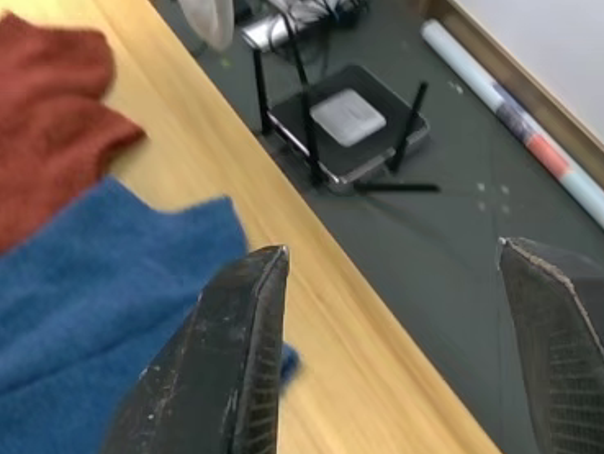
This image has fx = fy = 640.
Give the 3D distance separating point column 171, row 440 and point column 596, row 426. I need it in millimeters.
~44 mm

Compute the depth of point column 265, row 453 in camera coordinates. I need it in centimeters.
~7.7 cm

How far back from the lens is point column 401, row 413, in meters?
~0.293 m

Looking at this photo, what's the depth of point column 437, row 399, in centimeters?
~29.6 cm

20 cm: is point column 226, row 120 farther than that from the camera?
yep

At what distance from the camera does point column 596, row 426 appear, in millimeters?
~66 mm

